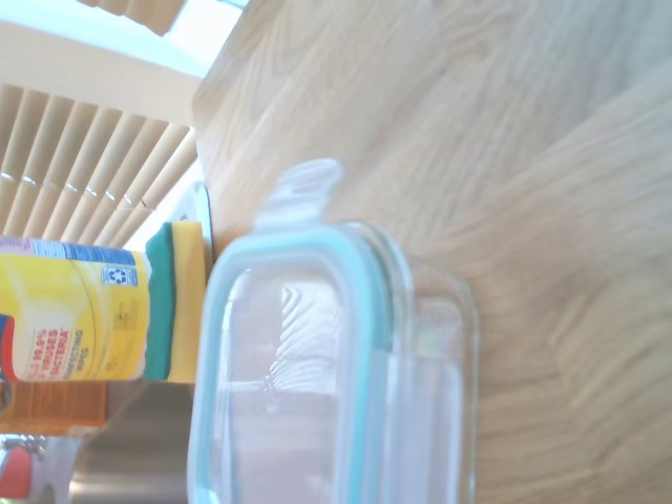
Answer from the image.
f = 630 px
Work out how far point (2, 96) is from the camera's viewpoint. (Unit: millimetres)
about 551 mm

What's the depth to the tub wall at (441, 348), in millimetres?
about 243 mm

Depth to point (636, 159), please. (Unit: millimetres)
about 188 mm

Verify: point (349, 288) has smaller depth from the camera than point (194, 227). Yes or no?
yes

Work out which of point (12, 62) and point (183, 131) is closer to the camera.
point (12, 62)

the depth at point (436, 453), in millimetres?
about 225 mm

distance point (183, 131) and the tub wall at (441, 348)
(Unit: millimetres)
about 451 mm

